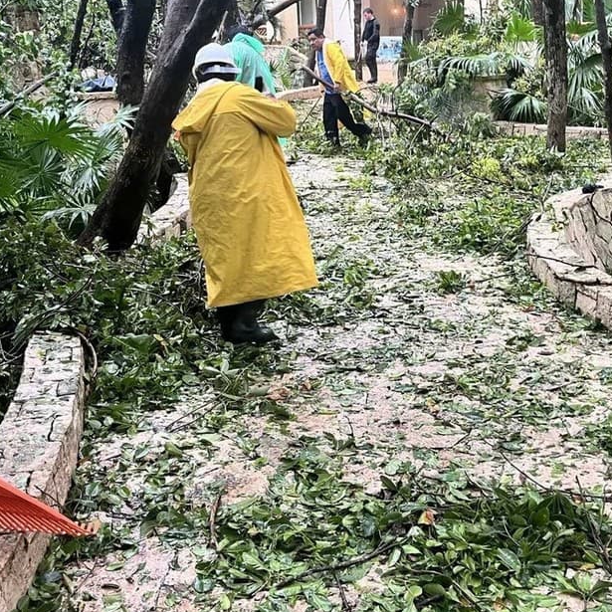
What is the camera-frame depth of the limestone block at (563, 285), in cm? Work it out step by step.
Edges: (565, 268), (565, 306)
Real span parallel to the image plane ~ 26.1 cm
Apparent span = 306 - 268 = 38 px
Focal length ~ 860 px
Distance from the camera = focal length * real span / apparent span = 860 * 26.1 / 38 = 590.7 cm
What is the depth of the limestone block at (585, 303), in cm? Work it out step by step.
Edges: (592, 285), (592, 322)
Real span parallel to the image plane ~ 23.7 cm
Apparent span = 322 - 285 = 37 px
Distance from the camera = focal length * real span / apparent span = 860 * 23.7 / 37 = 550.9 cm
